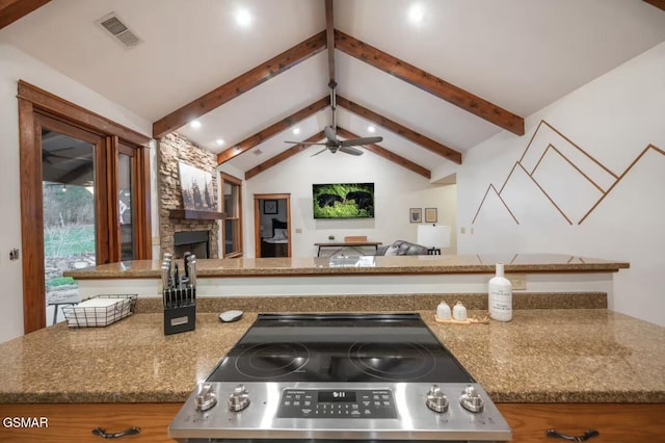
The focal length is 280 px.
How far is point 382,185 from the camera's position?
7.17m

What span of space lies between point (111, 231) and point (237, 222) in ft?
12.8

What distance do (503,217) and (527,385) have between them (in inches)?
151

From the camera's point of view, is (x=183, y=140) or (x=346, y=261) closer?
(x=346, y=261)

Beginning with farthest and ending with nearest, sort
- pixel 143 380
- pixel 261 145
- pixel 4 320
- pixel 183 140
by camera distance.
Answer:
pixel 261 145
pixel 183 140
pixel 4 320
pixel 143 380

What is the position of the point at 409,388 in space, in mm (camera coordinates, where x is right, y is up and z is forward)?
(199, -429, 726)

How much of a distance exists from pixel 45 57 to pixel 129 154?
4.07ft

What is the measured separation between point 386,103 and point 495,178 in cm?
205

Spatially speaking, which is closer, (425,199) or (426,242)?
(426,242)

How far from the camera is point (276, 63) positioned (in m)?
3.47

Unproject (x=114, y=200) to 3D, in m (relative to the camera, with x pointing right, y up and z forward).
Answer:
(-2.31, 0.23, 2.99)

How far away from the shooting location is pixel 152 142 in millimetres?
3625

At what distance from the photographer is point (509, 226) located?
12.6ft

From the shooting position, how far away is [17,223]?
2018 millimetres

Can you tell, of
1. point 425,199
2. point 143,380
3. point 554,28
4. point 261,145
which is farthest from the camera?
point 425,199

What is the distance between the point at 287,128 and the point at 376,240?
11.5 feet

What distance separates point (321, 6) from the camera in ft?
9.59

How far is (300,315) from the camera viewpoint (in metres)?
1.28

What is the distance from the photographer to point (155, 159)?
369cm

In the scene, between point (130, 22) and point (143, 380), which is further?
point (130, 22)

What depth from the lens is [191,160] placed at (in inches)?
181

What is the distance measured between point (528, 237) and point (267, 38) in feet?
12.6

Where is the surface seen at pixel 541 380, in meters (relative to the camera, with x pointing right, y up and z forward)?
(0.56, -0.42, 0.75)
